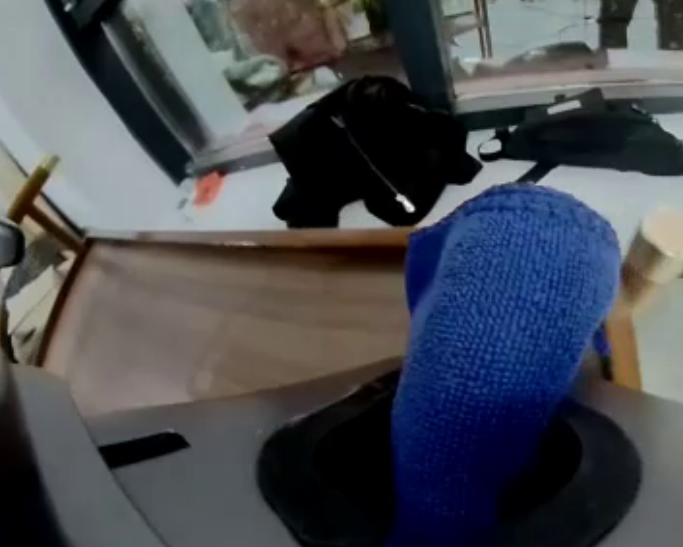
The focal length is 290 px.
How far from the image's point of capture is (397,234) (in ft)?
0.519

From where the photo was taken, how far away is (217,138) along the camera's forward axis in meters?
1.120

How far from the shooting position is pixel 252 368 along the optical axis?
187mm

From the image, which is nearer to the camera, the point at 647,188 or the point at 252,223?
the point at 647,188

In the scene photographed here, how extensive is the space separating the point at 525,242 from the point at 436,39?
0.539m

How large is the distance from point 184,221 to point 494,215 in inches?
40.14

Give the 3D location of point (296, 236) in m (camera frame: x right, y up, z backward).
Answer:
(-0.029, 0.023, -0.198)

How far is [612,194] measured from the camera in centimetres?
34.4

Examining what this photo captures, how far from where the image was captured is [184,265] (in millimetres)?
270

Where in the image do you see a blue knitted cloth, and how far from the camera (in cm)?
[500,343], 5.0 cm

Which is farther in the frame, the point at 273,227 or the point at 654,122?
the point at 273,227

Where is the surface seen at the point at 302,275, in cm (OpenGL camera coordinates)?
(-2.5, -0.1, -19.6)

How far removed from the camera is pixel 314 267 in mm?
194

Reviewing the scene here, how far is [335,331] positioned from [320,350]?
0.013 meters

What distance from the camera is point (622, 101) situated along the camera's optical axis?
13.13 inches

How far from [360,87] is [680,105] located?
2.502 ft

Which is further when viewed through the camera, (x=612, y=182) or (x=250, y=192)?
(x=250, y=192)

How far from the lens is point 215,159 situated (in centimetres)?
95.6
